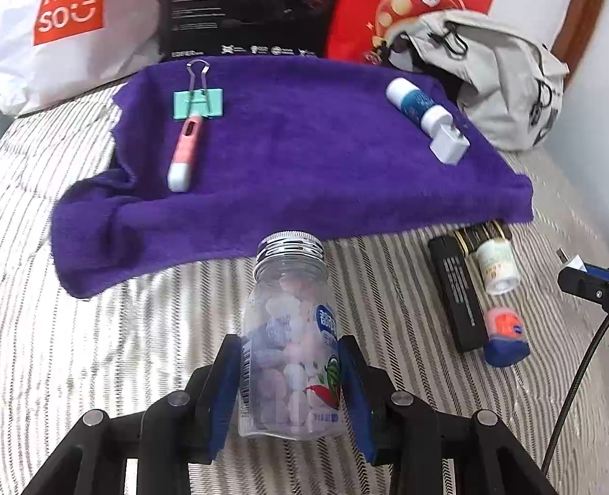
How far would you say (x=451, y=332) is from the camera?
0.529 ft

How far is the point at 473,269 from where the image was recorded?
19.4cm

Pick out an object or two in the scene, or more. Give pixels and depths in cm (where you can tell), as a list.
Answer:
- striped bedcover (55,367): 10.5 cm
- purple towel (294,175): 20.4 cm
- small white jar (497,266): 17.1 cm
- clear candy bottle (292,343)
- white charger (450,144): 24.4 cm
- white shopping bag (70,17)

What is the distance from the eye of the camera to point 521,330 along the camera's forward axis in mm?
149

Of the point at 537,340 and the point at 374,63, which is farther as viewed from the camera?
the point at 374,63

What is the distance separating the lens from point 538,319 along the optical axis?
7.10 inches

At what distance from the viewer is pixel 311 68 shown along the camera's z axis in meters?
0.276

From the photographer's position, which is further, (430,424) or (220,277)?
(220,277)

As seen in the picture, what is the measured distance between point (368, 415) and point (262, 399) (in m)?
0.033

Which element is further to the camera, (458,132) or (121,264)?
(458,132)

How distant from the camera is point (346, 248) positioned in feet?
0.598

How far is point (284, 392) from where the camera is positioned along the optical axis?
3.15 inches

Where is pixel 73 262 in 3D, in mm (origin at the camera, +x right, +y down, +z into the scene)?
(-114, 5, 113)

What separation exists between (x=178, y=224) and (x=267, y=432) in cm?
10.5

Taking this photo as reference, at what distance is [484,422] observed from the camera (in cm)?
6.1

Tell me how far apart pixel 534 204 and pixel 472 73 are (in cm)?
17.3

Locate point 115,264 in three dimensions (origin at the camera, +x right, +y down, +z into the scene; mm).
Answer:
(-99, 7, 132)

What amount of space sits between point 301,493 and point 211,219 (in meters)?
0.140
